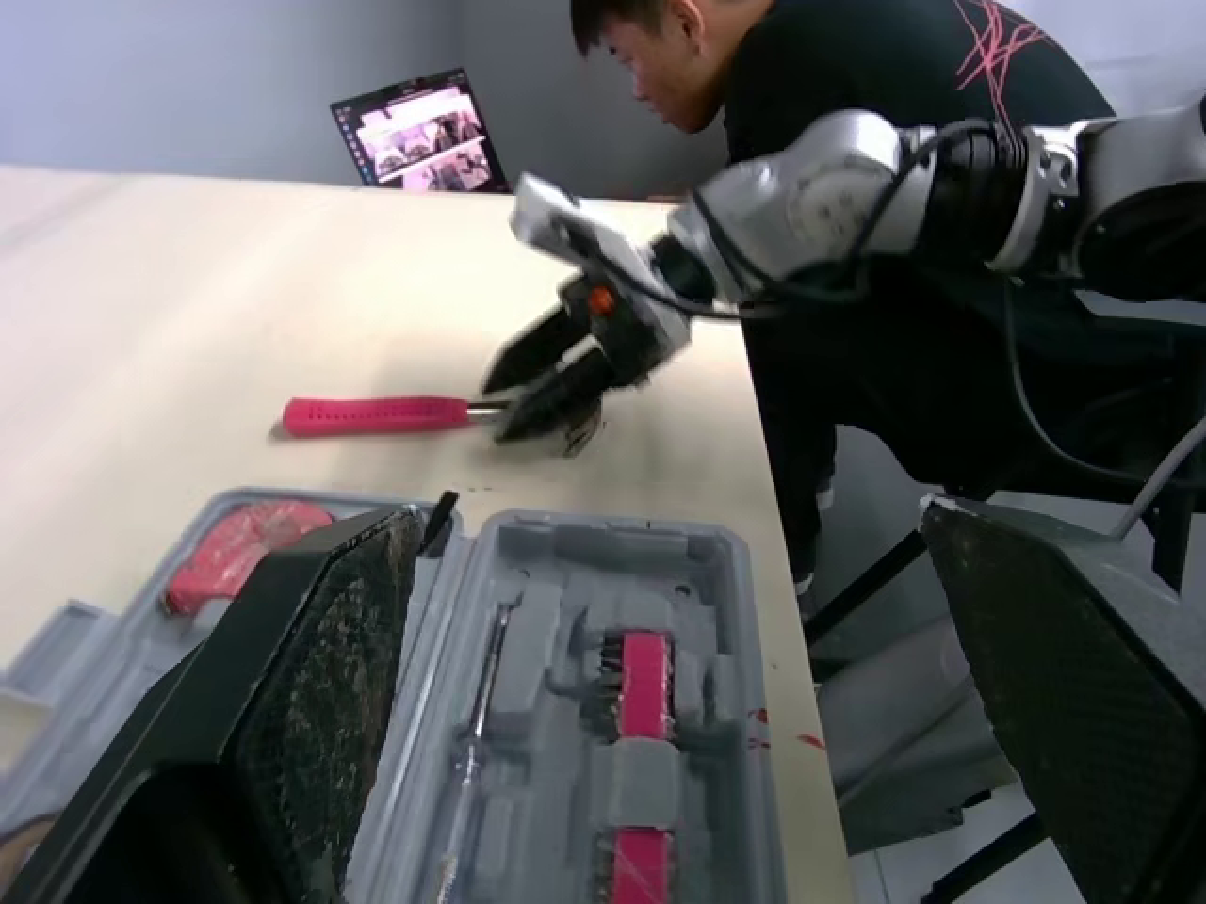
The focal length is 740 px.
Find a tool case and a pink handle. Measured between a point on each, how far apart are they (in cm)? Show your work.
Tool case: at (579, 790), depth ≈ 24.4 cm
Pink handle: at (424, 413), depth ≈ 41.2 cm
Offset in the image plane ≈ 16.2 cm
Depth offset = 41.2 − 24.4 = 16.8 cm
Straight-line distance = √(offset in the image plane² + depth offset²) = √(16.2² + 16.8²) = 23.3 cm
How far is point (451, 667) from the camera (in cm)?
27.0
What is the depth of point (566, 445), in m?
0.408
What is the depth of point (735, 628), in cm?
29.2
